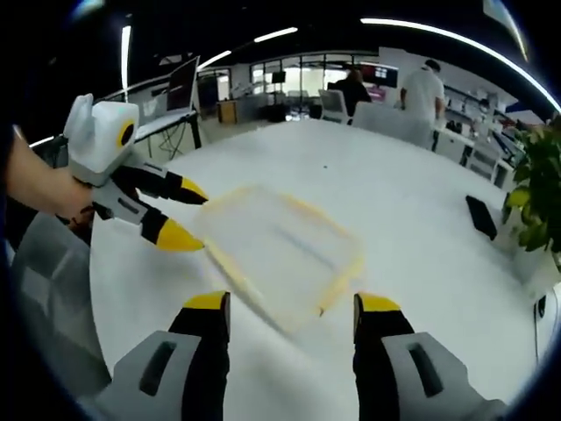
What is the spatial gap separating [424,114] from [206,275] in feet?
8.127

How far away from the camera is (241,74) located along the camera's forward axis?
4534 millimetres

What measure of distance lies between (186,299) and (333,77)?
588.5cm

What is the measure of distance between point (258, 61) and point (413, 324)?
6.637m

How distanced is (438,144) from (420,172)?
2.309 metres

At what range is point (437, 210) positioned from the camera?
31.2cm

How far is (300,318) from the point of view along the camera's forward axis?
0.173 m

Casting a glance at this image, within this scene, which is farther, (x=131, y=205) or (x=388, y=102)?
(x=388, y=102)

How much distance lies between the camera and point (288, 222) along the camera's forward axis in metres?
0.294

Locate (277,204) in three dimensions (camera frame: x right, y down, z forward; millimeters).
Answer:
(-20, -14, 333)

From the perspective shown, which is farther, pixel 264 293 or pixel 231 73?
pixel 231 73

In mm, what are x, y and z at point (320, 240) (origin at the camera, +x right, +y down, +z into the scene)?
(46, 40, 263)

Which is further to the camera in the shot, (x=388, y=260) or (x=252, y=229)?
(x=252, y=229)

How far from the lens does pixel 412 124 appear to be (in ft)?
2.304

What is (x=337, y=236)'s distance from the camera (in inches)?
10.56

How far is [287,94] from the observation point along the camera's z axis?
15.184 ft

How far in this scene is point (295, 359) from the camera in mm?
138

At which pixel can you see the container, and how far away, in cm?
(276,250), 25.0 cm
